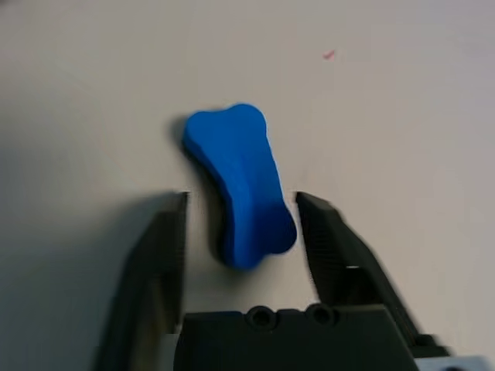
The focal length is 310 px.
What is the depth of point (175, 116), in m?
0.157
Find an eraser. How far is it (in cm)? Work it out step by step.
Location: (241, 186)
Endpoints: (217, 110), (259, 262)
Span in the image = sqrt((259 - 217)^2 + (262 - 110)^2) = 158 px
True span ≈ 7.7 cm
Distance = focal length * true span / span in the image = 310 * 7.7 / 158 = 15.1 cm
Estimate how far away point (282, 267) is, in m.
0.157
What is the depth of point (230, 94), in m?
0.169
